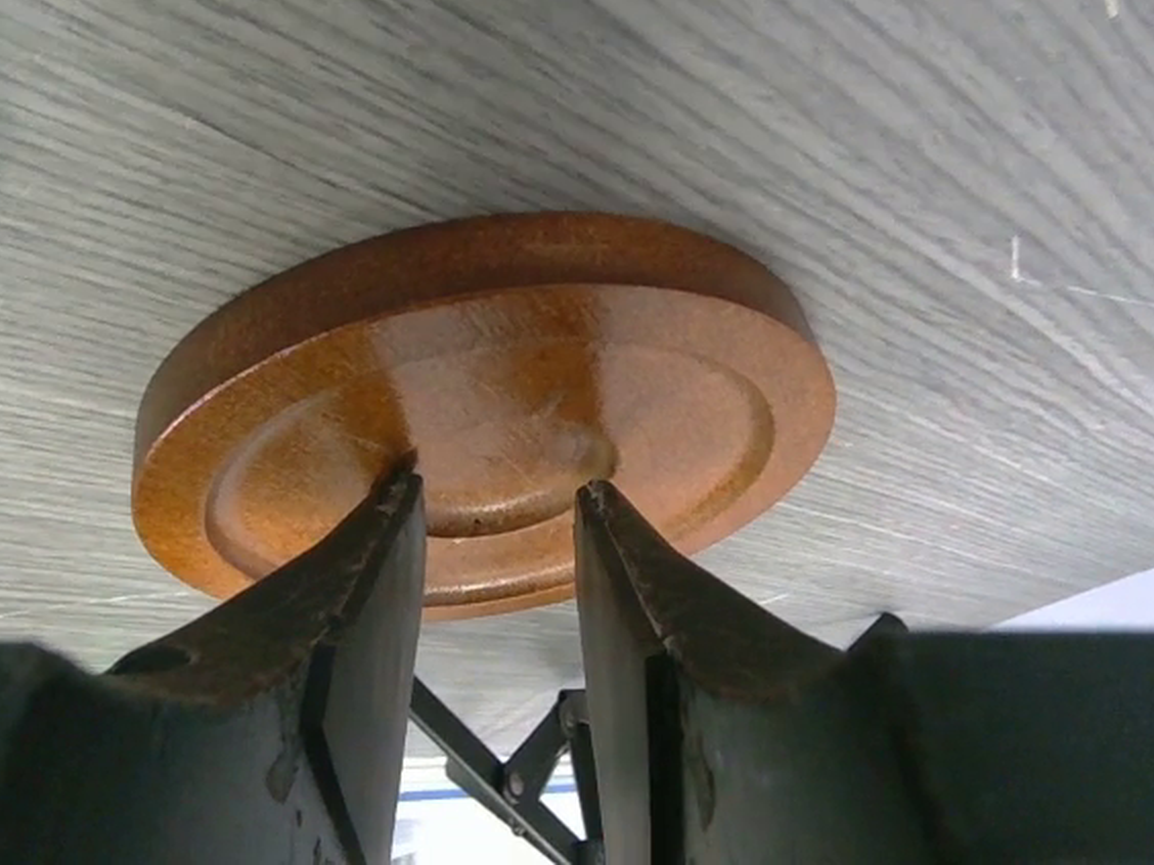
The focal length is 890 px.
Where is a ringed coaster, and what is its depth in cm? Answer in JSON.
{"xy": [557, 352], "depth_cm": 11.6}
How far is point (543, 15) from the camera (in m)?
0.082
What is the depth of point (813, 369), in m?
0.128
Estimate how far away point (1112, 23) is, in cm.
9.5
